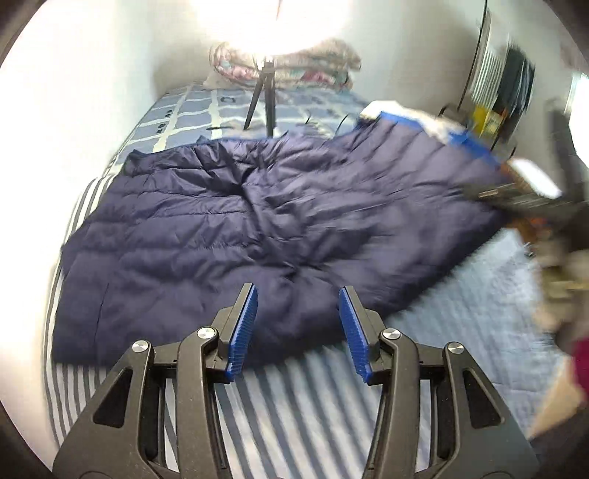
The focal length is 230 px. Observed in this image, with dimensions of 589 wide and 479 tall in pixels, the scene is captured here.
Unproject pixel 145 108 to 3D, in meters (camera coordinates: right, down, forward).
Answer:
(-0.600, -0.506, 0.664)

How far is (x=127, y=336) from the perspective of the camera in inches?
5.98

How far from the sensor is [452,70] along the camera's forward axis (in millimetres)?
1340

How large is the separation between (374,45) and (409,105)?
689 mm

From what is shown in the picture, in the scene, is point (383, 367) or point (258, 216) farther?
point (258, 216)

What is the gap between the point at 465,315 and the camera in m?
0.21

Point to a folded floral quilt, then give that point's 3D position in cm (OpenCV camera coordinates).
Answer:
(295, 70), at (0.1, -75.5, 85.2)

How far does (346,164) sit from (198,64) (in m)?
1.22

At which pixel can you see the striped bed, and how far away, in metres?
[302, 405], 0.143 metres

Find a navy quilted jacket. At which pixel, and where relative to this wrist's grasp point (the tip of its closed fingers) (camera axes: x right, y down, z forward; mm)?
(258, 228), offset (-42, -41, 131)

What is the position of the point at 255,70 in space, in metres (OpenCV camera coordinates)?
(-0.173, -0.718, 0.795)

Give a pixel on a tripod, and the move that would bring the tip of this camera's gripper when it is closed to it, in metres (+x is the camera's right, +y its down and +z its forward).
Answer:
(270, 103), offset (-0.056, -0.335, 0.328)

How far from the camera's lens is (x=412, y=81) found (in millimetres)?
1430

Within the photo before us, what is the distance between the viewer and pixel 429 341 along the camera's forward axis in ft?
0.62

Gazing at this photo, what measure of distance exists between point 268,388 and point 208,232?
0.587 feet

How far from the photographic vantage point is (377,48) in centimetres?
117.0

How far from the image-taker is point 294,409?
0.14 m

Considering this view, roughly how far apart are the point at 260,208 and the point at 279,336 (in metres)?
0.16

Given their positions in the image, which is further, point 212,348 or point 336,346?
point 336,346

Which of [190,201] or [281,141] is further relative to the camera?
[281,141]

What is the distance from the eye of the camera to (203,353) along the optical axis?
0.06m
